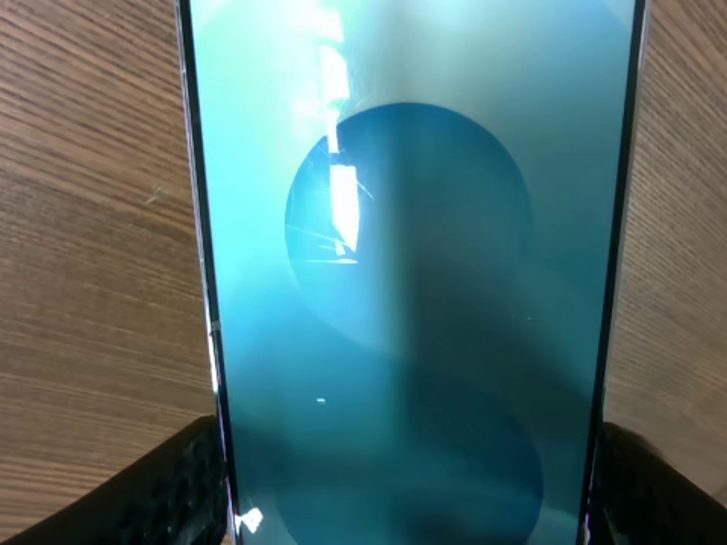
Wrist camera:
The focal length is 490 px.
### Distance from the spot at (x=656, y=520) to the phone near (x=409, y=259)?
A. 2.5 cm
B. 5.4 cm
B. 5.4 cm

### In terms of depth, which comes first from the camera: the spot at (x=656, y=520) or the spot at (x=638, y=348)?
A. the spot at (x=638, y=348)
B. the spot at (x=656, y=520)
B. the spot at (x=656, y=520)

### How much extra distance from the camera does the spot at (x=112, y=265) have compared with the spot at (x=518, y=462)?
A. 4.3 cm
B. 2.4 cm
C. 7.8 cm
C. 7.8 cm

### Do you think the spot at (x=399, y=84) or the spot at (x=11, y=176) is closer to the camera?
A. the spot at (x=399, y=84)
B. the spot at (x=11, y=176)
A. the spot at (x=399, y=84)

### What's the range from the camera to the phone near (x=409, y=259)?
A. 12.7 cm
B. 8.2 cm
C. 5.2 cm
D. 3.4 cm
B. 8.2 cm

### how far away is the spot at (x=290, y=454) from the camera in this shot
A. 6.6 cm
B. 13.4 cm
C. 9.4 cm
C. 9.4 cm

